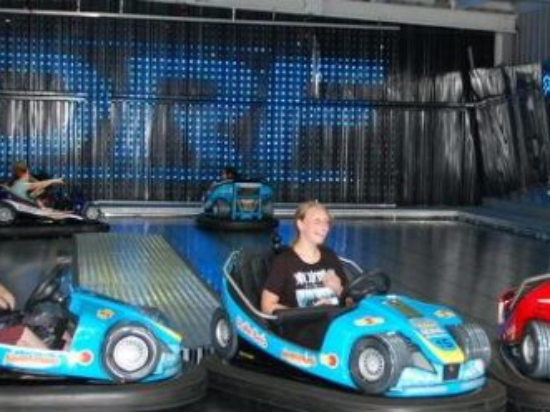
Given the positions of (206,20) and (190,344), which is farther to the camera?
(206,20)

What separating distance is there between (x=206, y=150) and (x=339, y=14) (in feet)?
10.6

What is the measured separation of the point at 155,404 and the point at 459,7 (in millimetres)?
14909

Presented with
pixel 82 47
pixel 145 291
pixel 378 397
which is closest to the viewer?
pixel 378 397

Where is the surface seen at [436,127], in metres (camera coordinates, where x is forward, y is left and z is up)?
(20.86, -2.61, 1.28)

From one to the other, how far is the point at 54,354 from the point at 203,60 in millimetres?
14576

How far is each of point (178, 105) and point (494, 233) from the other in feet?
18.5

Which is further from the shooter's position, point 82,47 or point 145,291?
point 82,47

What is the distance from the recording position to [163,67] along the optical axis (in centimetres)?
1975

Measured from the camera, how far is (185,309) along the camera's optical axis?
8.72 m

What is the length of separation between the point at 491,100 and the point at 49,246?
7.93 meters

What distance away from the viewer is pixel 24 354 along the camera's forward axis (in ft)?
18.3

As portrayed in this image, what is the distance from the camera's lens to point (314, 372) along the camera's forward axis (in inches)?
221

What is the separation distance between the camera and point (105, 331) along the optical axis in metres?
5.60

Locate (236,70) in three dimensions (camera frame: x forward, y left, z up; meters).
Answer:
(20.01, 0.58, 2.08)

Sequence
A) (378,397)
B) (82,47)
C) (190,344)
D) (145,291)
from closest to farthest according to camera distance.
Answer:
(378,397) → (190,344) → (145,291) → (82,47)

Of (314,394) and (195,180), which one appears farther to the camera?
(195,180)

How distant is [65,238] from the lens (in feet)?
48.9

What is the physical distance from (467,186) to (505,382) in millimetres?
15301

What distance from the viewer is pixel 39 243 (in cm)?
1419

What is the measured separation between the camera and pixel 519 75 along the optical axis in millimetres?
17410

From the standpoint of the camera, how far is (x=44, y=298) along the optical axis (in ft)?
19.6

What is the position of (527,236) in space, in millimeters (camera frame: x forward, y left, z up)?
(16098, -3172, -388)
